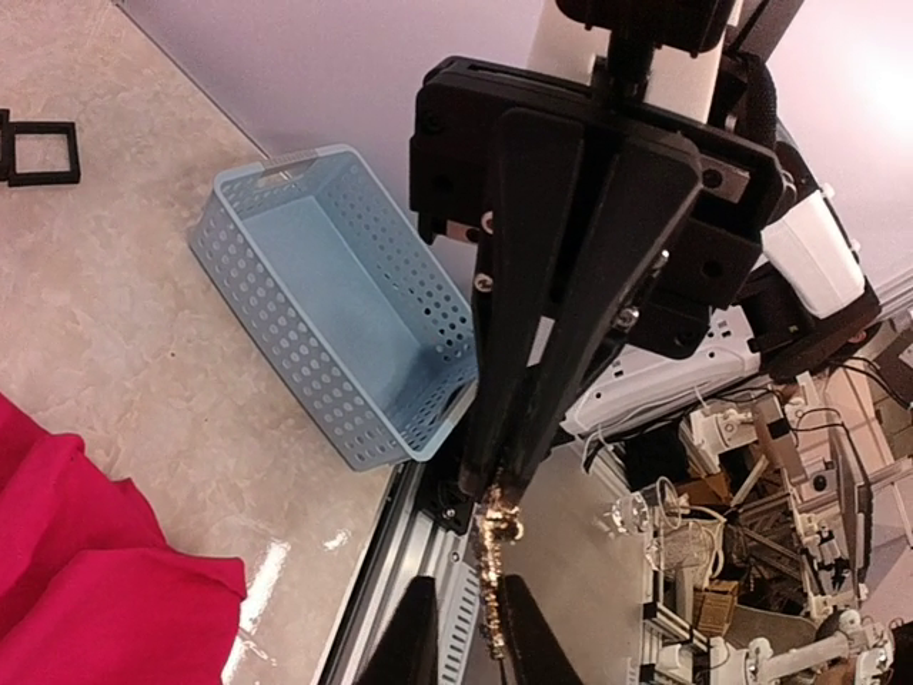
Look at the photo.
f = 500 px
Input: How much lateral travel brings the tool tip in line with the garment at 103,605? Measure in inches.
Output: About 7.0 in to the left.
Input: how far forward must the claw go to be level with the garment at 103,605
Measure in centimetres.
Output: About 4.7 cm along the axis.
